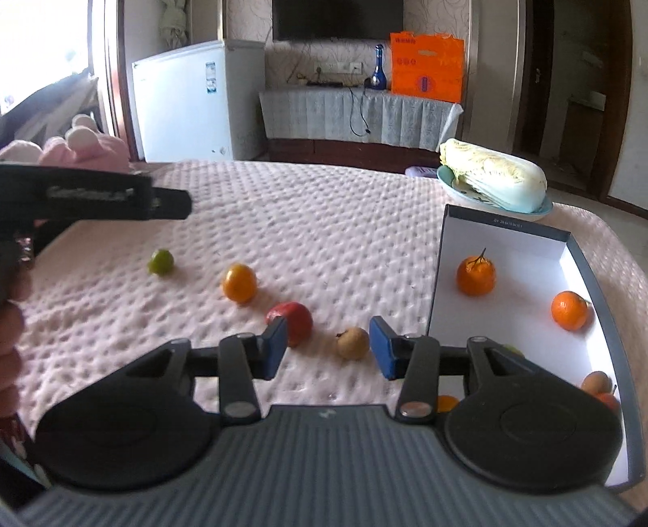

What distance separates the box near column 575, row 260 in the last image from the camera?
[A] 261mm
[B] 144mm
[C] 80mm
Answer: [A]
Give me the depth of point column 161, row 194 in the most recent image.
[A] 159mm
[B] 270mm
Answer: [A]
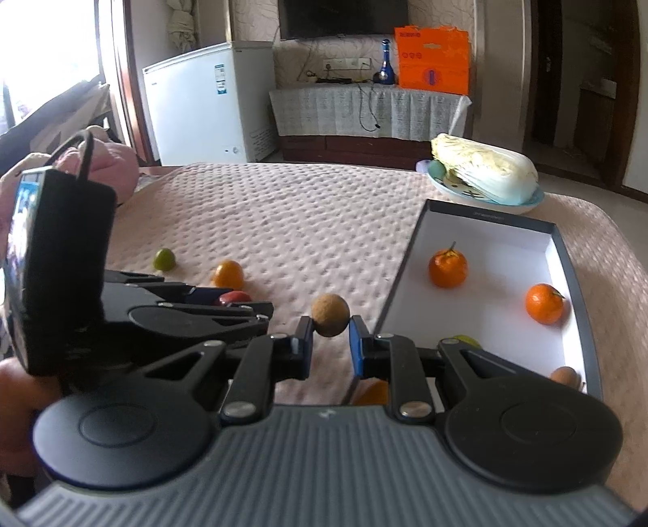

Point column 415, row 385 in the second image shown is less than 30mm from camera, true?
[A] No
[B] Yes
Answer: [A]
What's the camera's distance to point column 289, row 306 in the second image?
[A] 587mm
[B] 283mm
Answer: [B]
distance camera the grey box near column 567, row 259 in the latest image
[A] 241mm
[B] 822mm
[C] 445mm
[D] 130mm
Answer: [A]
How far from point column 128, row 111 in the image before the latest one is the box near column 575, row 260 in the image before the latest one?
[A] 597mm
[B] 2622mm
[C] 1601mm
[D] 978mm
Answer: [B]
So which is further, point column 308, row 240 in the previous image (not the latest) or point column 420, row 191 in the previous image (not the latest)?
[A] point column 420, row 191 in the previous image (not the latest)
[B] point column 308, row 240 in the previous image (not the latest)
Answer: [A]
